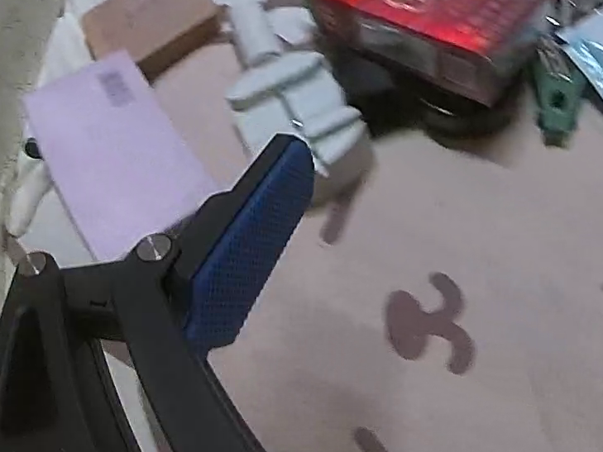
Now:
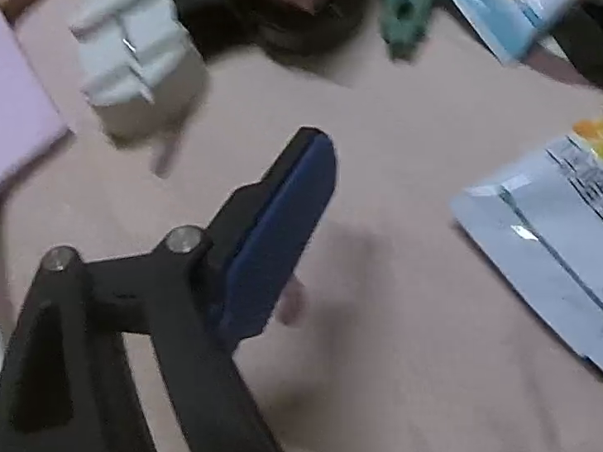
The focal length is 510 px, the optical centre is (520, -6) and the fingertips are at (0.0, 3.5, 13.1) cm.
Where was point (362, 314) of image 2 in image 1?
[523, 360]
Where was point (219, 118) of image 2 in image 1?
[387, 193]
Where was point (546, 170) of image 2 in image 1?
out of view
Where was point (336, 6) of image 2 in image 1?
[500, 97]
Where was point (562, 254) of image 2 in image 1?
out of view
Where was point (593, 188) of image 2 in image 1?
out of view
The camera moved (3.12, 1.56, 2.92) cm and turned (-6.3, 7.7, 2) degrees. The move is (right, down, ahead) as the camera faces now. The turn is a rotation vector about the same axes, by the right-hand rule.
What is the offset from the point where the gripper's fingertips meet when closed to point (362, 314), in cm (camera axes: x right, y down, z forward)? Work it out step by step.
Same point in image 1: (523, 360)
Lens distortion: too large to triangulate
Estimated depth ≈ 11.8 cm
Right of the camera ≈ -4.4 cm
Down from the camera ≈ 9.0 cm
From the fingertips = (right, down, depth) − fingertips = (-4.4, 9.0, 11.8) − (0.0, 3.5, 13.1) = (-4.4, 5.5, -1.3) cm
Would closing now pinch that exact spot? no
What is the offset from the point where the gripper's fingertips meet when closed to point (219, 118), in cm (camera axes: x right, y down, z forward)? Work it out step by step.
Same point in image 1: (387, 193)
Lens distortion: too large to triangulate
Estimated depth ≈ 15.0 cm
Right of the camera ≈ -10.4 cm
Down from the camera ≈ 4.3 cm
From the fingertips = (right, down, depth) − fingertips = (-10.4, 4.3, 15.0) − (0.0, 3.5, 13.1) = (-10.4, 0.8, 1.9) cm
Would closing now pinch that exact spot? no
